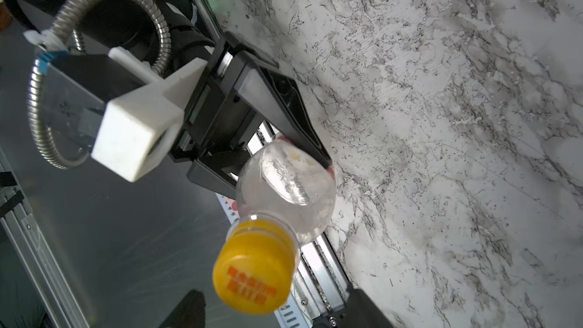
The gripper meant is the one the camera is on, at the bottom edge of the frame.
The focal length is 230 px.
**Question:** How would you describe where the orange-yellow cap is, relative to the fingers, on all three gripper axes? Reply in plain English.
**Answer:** Relative to the jaws and in their own frame, the orange-yellow cap is 10 millimeters to the left, 20 millimeters up and 1 millimeter back.

